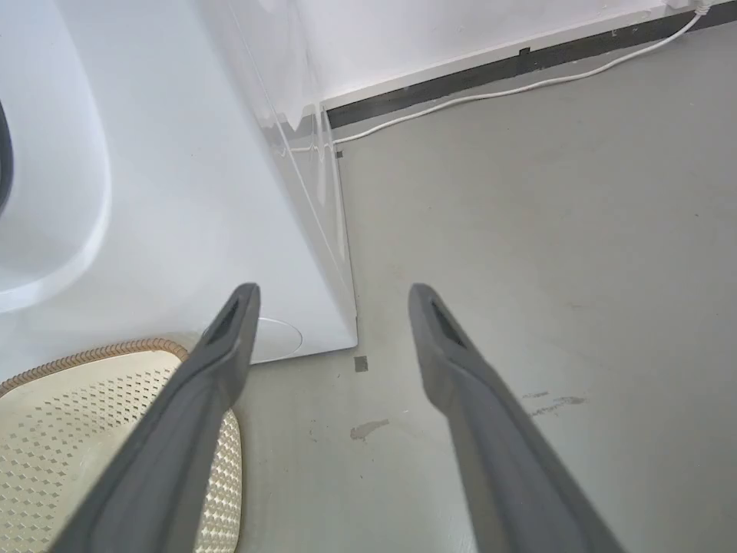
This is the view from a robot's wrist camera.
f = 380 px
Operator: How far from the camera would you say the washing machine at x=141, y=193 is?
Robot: 9.4 inches
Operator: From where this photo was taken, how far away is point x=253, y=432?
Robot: 17.9 inches
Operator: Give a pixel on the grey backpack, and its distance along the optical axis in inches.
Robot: I can't answer that: there isn't a grey backpack in the photo.
